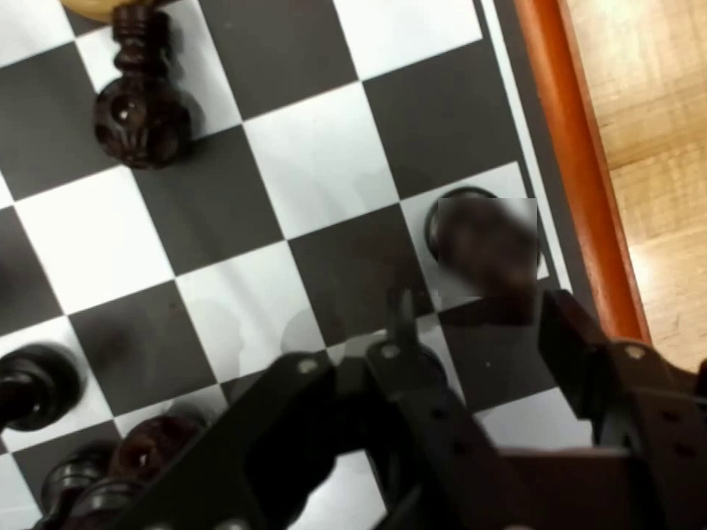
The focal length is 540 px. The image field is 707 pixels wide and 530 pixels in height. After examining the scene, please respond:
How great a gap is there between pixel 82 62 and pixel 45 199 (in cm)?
4.6

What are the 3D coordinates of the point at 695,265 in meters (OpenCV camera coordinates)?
(0.125, 0.000, 0.191)

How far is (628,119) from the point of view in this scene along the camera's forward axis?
18.2cm

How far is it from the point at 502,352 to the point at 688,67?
0.12 metres

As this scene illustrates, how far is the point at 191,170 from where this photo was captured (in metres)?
0.18

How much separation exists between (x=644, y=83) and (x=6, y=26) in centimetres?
20.6

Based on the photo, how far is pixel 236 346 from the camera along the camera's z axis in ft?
0.62

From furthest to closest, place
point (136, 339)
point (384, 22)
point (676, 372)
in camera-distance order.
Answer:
point (136, 339), point (384, 22), point (676, 372)

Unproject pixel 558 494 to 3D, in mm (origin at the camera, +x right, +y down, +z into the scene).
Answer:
(32, 36, 83)

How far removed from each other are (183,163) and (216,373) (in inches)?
2.82

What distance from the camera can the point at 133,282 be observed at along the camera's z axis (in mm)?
185

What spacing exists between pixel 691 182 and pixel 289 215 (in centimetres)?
14.2

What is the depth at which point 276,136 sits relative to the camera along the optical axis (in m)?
0.17

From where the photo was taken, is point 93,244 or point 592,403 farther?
point 93,244

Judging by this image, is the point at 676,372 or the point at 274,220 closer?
the point at 676,372

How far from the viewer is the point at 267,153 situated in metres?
0.17

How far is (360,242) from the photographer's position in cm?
17.8

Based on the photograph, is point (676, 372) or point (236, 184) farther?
point (236, 184)

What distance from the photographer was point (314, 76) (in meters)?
0.17

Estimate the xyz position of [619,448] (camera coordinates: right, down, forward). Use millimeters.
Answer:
(50, 35, 99)

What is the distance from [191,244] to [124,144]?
41 mm

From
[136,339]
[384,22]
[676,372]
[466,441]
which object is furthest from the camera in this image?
[136,339]

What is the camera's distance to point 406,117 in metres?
0.17
